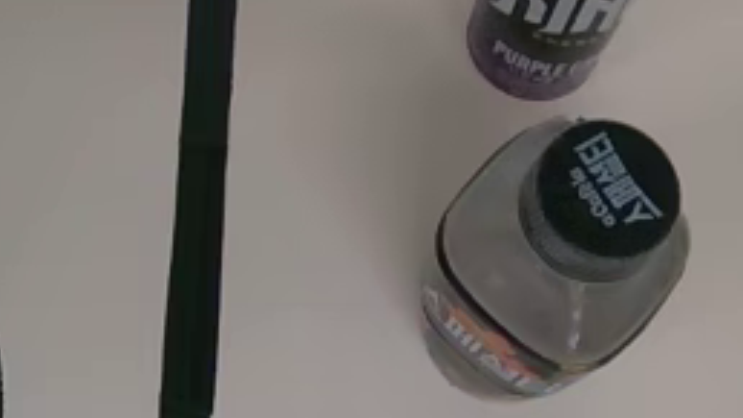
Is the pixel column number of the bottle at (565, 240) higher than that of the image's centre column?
Yes.

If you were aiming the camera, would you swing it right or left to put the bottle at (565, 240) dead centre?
Right.

